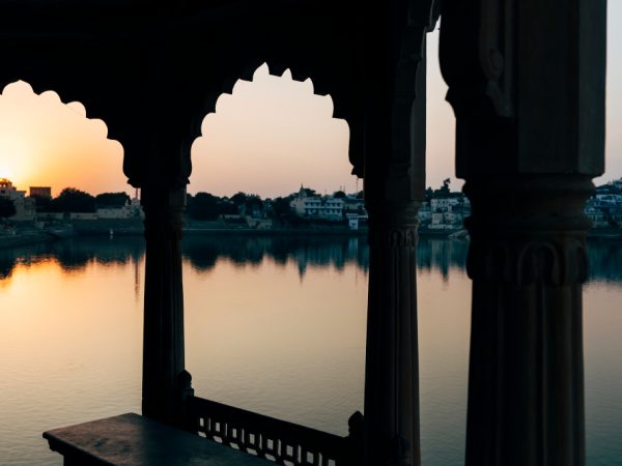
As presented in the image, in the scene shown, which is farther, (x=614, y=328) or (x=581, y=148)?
(x=614, y=328)

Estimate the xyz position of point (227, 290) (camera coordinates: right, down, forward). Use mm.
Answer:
(-5719, 3943, 50125)

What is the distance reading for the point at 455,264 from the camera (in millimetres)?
71375

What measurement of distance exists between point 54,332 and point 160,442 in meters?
30.5

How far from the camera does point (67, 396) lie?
22703mm

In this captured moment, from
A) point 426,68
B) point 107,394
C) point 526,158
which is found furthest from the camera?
point 107,394

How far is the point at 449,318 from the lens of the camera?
3847 cm

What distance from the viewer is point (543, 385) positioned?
2.08 meters

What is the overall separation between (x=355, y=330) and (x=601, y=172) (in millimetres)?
34029

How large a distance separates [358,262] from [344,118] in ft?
224

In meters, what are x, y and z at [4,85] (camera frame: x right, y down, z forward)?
(-2.97, -1.43, 7.09)

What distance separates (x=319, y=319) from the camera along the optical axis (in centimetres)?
3850

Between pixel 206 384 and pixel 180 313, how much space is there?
18785 mm

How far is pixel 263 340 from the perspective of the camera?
32.7 metres

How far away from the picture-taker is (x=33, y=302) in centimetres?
4281

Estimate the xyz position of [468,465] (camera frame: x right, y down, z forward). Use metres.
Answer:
(0.47, 0.70, 2.21)

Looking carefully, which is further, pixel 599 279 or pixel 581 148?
pixel 599 279

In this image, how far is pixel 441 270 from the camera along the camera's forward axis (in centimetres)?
6400

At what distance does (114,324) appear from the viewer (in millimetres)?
36750

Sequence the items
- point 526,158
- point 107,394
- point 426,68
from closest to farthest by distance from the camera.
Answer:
point 526,158 < point 426,68 < point 107,394

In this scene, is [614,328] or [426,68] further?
[614,328]

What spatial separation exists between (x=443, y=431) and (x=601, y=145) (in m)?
18.9

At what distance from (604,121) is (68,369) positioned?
27.2 meters
